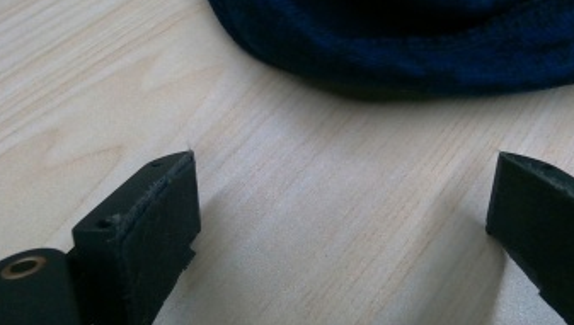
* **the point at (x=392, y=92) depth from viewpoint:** 13 cm.
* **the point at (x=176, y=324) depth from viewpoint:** 10 cm.
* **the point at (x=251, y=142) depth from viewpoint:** 12 cm.
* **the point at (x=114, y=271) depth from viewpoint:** 6 cm.
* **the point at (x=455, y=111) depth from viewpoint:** 12 cm.
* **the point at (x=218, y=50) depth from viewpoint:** 14 cm.
